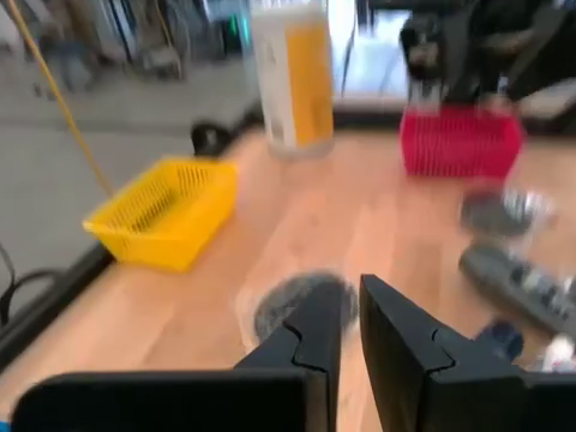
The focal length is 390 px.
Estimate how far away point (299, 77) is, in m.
0.534
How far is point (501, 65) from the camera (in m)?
0.305
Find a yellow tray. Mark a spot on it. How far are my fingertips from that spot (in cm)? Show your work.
Where the fingertips would meet: at (346, 289), depth ~ 11.0 cm
Yellow tray: at (156, 223), depth ~ 48.4 cm
Ahead = object depth - fingertip depth = 48.4 - 11.0 = 37.4 cm
Right of the fingertips ~ -20.2 cm
Down from the fingertips ~ -1.6 cm
Straight-line distance = sqrt(ahead**2 + right**2 + down**2) = sqrt(37.4**2 + (-20.2)**2 + (-1.6)**2) = 42.5 cm
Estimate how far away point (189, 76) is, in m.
3.962
